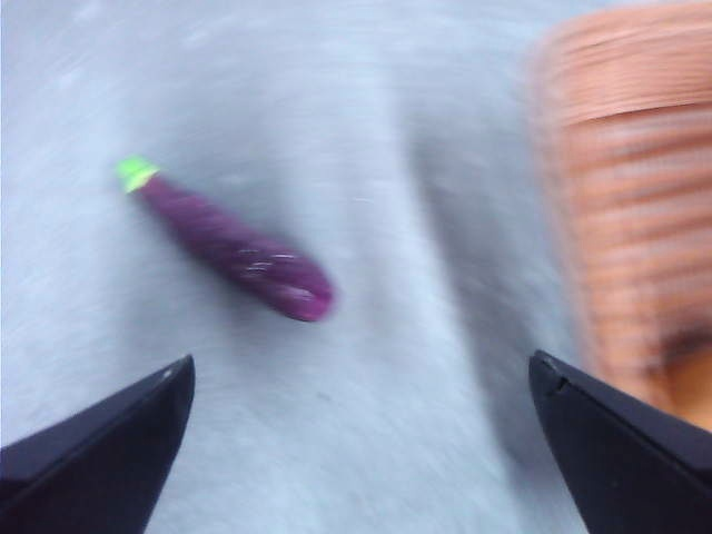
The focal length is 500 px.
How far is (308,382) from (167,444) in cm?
22.2

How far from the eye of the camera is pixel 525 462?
348 millimetres

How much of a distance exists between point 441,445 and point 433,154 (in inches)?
9.38

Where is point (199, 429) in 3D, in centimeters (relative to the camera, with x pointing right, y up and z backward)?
(-9.9, -9.7, -30.4)

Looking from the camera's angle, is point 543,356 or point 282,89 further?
point 282,89

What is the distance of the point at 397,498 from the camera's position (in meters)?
0.318

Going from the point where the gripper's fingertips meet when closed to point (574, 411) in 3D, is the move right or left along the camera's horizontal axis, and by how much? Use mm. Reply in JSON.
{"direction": "right", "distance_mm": 45}

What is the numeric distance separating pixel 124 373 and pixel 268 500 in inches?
4.53

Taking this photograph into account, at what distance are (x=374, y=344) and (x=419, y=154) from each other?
17.5 cm

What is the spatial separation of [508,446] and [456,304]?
106mm

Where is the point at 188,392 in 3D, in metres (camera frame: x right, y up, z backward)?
(-0.043, -0.030, -0.124)

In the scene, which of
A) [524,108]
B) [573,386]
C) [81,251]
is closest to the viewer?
[573,386]

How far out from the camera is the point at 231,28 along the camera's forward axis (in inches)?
17.11

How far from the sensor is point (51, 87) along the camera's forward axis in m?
0.368

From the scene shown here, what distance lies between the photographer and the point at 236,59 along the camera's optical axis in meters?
0.422

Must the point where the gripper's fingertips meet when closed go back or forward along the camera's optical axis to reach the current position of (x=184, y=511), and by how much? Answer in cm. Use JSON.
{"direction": "forward", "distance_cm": 15.3}

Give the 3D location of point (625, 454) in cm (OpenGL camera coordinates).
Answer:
(4.7, -3.4, -9.2)

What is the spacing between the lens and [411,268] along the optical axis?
0.386 metres

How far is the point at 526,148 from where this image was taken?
1.532 feet

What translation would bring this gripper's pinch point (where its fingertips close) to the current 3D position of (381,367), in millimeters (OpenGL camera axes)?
(11, -42, -216)

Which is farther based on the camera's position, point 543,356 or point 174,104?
point 174,104

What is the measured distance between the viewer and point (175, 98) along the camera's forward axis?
391 millimetres

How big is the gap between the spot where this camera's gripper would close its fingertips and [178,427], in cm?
4.7

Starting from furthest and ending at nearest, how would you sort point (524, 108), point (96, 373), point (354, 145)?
point (524, 108), point (354, 145), point (96, 373)

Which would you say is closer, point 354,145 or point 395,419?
point 395,419

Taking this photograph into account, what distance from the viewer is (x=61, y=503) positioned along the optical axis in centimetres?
8.0

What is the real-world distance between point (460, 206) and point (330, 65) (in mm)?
170
